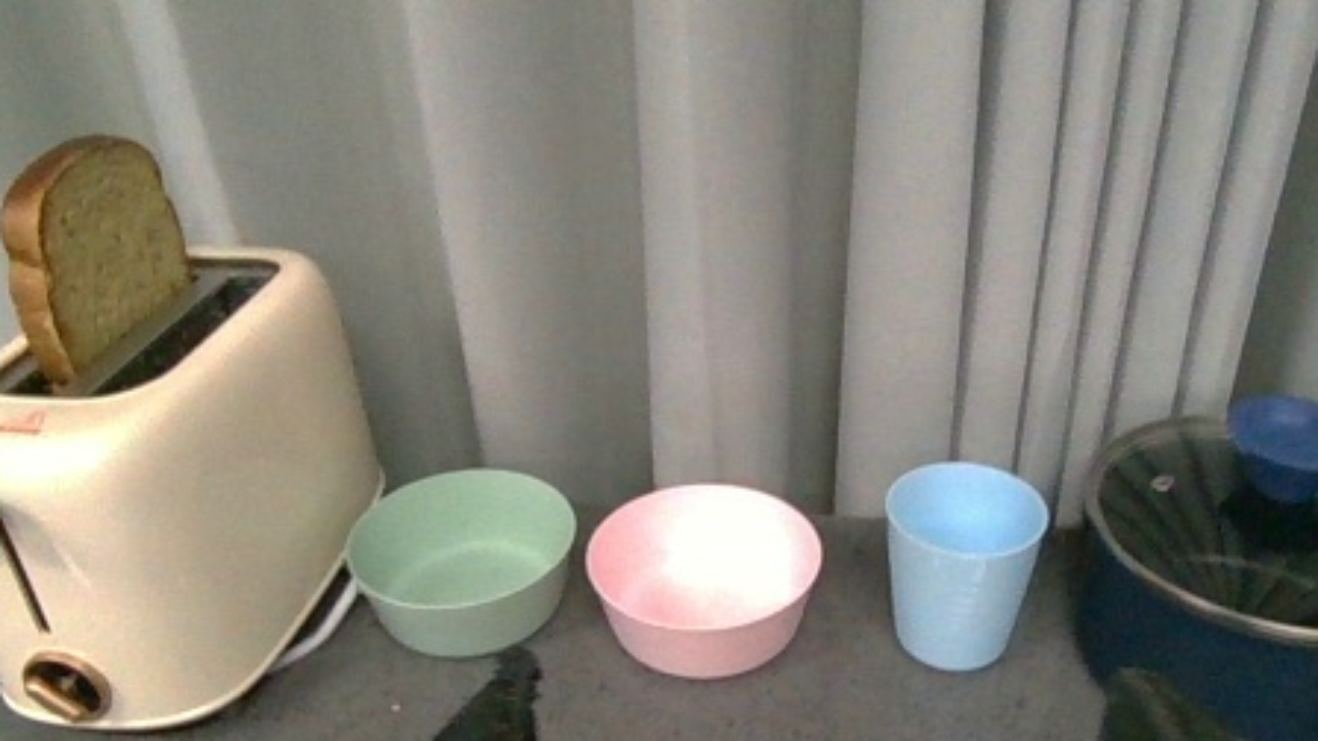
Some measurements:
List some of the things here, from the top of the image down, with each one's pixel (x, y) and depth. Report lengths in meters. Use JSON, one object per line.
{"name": "bread slice", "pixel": [92, 236], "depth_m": 0.526}
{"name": "light blue cup", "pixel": [963, 536], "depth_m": 0.585}
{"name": "green bowl", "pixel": [463, 563], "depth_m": 0.636}
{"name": "pink bowl", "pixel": [692, 580], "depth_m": 0.617}

